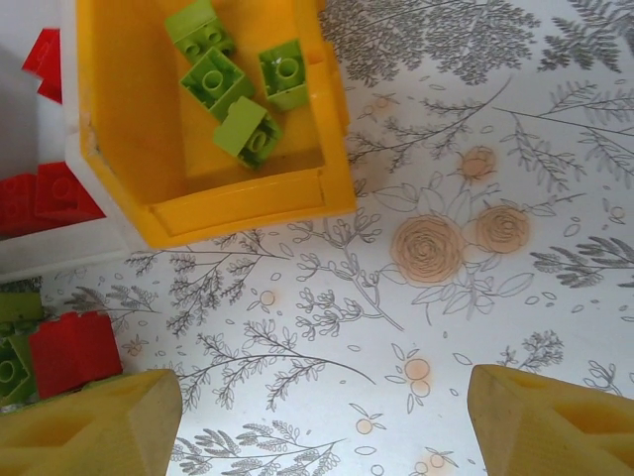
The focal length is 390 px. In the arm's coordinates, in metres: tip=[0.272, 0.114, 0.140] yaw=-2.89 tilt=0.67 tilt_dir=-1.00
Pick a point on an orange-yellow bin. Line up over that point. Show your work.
Orange-yellow bin: at (247, 213)
Going straight down, the gripper lands at: (378, 343)
Gap right in the picture ≈ -0.062 m
Gap up in the picture ≈ 0.070 m
Picture right, in the arm's axes = (cos(yaw), sin(yaw)) = (cos(-2.89), sin(-2.89)) = (-0.969, -0.249)
Picture up, in the arm's axes = (-sin(yaw), cos(yaw)) = (0.249, -0.969)
Move = gap right × picture right + gap up × picture up = -0.062 × (-0.969, -0.249) + 0.070 × (0.249, -0.969) = (0.078, -0.052) m
Target = tip + move = (0.272, 0.114) + (0.078, -0.052) = (0.350, 0.062) m
Distance to move = √(0.078² + (-0.052)²) = 0.094 m
Lined up before the move (within 0.02 m)? 0.094 ≥ 0.02, so no
